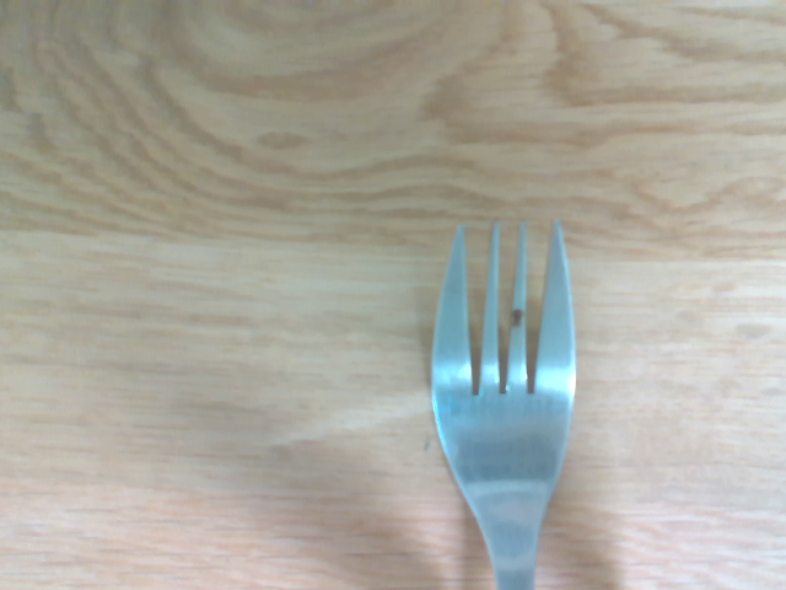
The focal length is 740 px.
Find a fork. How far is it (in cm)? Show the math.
Pixel: (504, 435)
Endpoints: (434, 406), (571, 406)
Size in the image = 571 - 434 = 137 px
True size ≈ 3.0 cm
Depth = focal length · true size / size in the image = 740 · 3.0 / 137 = 16.2 cm
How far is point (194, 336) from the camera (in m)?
0.163
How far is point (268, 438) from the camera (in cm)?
16.3
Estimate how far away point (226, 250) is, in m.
0.163
